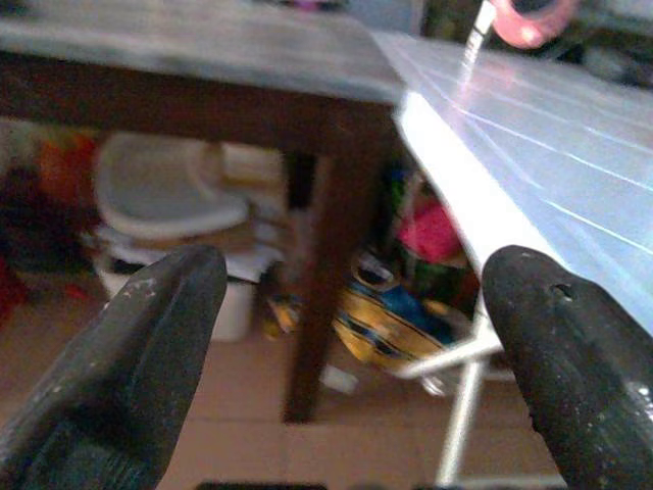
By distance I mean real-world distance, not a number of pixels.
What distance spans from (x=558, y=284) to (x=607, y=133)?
431mm

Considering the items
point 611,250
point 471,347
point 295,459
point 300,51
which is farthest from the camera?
point 295,459

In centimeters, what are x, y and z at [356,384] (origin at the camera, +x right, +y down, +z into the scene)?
(5.0, 31.8, 94.3)

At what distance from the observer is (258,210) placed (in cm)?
93.1

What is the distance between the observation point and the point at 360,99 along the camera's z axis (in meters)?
0.410

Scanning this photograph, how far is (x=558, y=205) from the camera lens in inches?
10.44

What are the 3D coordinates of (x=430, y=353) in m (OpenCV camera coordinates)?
(0.191, 0.217, 0.827)

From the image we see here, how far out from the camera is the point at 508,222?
258 millimetres

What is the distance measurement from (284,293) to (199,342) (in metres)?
0.857

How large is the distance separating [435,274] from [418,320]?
11.5 cm

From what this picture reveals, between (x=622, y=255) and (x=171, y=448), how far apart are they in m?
0.249

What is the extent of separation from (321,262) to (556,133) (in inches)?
12.49

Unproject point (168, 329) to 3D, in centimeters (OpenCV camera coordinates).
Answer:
(-2.8, 1.4, 6.9)

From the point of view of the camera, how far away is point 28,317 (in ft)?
2.982

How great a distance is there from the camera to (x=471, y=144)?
0.323 m

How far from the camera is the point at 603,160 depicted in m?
0.349

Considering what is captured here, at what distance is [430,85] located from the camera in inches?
17.22

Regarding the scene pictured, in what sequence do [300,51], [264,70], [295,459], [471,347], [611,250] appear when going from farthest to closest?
[295,459] > [471,347] > [300,51] > [264,70] > [611,250]

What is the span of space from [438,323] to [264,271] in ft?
1.227

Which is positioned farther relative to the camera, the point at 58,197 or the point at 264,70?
the point at 58,197

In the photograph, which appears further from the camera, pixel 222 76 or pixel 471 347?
pixel 471 347

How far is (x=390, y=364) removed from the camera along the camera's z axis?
861 millimetres

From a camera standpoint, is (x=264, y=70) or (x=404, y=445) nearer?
(x=264, y=70)
